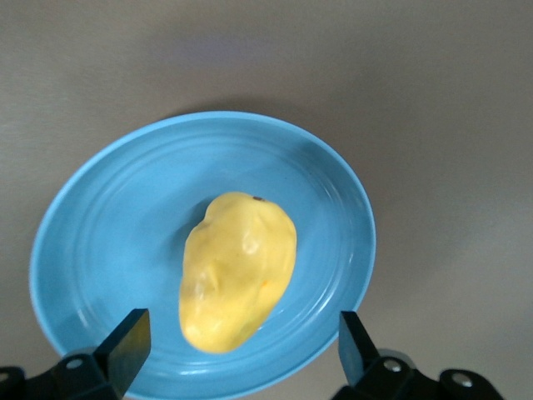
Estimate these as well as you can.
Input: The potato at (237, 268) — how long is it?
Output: 3.4 in
